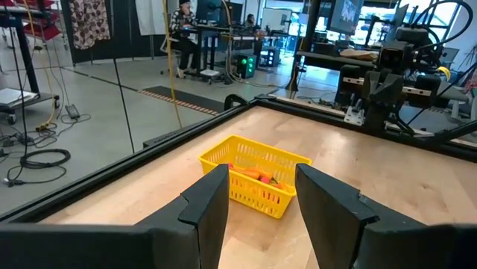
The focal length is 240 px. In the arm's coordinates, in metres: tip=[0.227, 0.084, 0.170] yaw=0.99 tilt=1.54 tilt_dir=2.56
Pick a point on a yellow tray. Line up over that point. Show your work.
Yellow tray: at (241, 152)
Spot straight below the gripper: below the picture
Offset right in the picture: about 0.004 m
Offset up in the picture: about 0.304 m
Picture right, in the arm's axes = (cos(yaw), sin(yaw)) = (cos(0.99), sin(0.99)) = (0.549, 0.836)
Picture up, in the arm's axes = (-sin(yaw), cos(yaw)) = (-0.836, 0.549)
Move = offset right * picture right + offset up * picture up = 0.004 * (0.549, 0.836) + 0.304 * (-0.836, 0.549) = (-0.252, 0.170) m
Target = tip + move = (0.227, 0.084) + (-0.252, 0.170) = (-0.025, 0.254) m
Distance to move = sqrt((-0.252)^2 + 0.170^2) = 0.304 m
Already lined up (within 0.02 m)? 0.304 >= 0.02, so no
